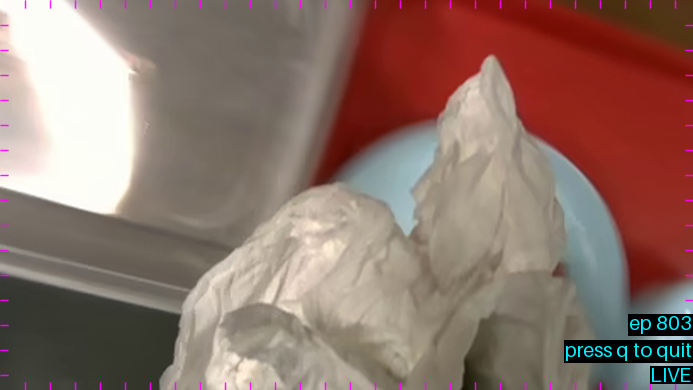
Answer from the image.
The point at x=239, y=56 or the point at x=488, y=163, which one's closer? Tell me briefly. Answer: The point at x=488, y=163, by the look of it.
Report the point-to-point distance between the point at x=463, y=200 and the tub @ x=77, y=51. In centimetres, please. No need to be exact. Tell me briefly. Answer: Best guess: 26 cm.
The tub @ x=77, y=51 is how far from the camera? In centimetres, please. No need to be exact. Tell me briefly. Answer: Approximately 30 cm.
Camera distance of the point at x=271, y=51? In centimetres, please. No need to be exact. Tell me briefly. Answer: Somewhere near 30 cm.
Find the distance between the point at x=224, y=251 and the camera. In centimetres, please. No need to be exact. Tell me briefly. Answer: Close to 30 cm.
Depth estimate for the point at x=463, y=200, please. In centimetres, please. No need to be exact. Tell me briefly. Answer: I'd estimate 11 cm.
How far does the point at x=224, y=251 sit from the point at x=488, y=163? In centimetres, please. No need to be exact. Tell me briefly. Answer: They're about 21 cm apart.
